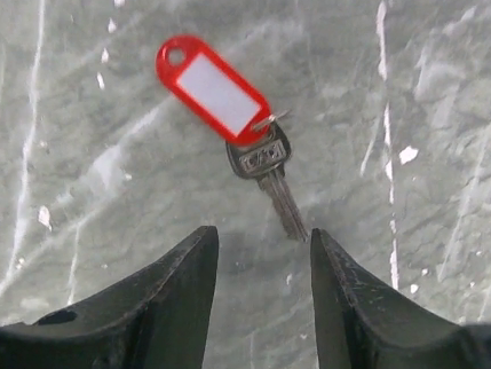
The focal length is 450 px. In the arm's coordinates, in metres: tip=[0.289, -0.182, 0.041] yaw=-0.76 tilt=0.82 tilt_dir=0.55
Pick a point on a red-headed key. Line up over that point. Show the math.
Red-headed key: pixel (189, 68)
Going straight down, the gripper lands at: (265, 223)
Gap right in the image ≈ -0.029 m
Gap up in the image ≈ 0.059 m
Image right, in the arm's axes = (cos(yaw), sin(yaw)) = (cos(-0.76), sin(-0.76)) = (0.725, -0.689)
Image up, in the arm's axes = (-sin(yaw), cos(yaw)) = (0.689, 0.725)
Move = gap right × image right + gap up × image up = -0.029 × (0.725, -0.689) + 0.059 × (0.689, 0.725) = (0.020, 0.063) m
Target = tip + move = (0.289, -0.182) + (0.020, 0.063) = (0.309, -0.119) m
Distance to move = √(0.020² + 0.063²) = 0.066 m
Already lined up (within 0.02 m)? 0.066 ≥ 0.02, so no
